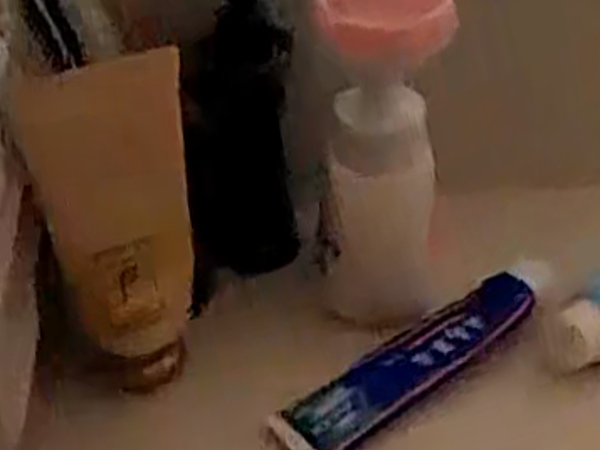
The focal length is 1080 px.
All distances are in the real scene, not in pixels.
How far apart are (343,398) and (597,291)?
144 millimetres

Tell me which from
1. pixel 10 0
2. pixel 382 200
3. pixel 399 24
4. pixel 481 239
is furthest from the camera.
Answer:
pixel 481 239

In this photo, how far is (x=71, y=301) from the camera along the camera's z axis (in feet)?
1.625

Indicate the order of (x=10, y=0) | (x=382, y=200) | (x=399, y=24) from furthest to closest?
(x=382, y=200) → (x=399, y=24) → (x=10, y=0)

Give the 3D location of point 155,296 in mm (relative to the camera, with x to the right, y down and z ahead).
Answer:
(-68, 34, 508)

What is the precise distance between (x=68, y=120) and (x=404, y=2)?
15.9 centimetres

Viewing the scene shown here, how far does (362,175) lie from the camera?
1.723 ft

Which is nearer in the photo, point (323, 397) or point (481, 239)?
point (323, 397)

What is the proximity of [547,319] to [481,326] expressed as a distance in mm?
32

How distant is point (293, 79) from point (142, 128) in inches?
5.67

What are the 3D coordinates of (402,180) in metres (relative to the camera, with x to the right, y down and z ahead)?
(0.051, -0.022, 0.542)

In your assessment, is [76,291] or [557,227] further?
[557,227]

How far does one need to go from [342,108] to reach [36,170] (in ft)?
0.491

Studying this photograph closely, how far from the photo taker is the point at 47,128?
17.88 inches

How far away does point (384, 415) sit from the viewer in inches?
20.15

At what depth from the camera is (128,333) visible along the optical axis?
0.512 meters

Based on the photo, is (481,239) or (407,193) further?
(481,239)

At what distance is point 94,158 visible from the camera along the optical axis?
47.0 cm

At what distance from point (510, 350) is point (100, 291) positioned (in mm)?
202

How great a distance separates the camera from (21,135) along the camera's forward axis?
1.477 ft

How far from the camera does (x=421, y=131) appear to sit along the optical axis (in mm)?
530

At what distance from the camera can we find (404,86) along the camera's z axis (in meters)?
0.513

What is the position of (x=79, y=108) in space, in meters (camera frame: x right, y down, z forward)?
(-0.094, -0.050, 0.455)
